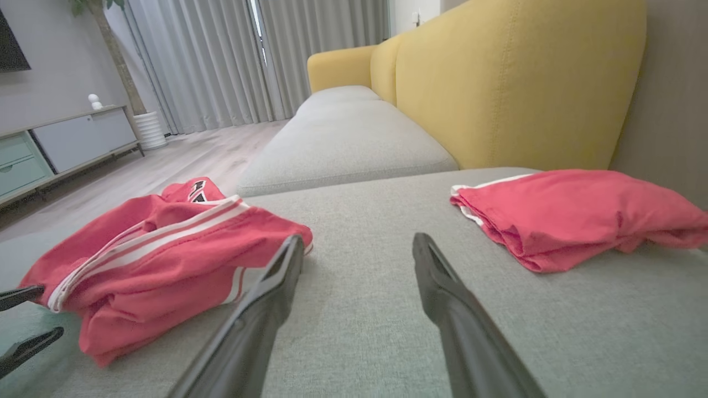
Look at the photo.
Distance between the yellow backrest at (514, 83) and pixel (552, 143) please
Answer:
157 mm.
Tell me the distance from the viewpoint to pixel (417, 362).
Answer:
182 mm.
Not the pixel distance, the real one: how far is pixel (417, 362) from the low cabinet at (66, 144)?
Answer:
2806 mm.
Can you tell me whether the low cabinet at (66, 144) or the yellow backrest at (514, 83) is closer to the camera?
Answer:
The yellow backrest.
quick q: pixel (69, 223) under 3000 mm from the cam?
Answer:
Yes.
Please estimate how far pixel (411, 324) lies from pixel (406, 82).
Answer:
1286 mm.
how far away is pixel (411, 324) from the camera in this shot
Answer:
205 mm.
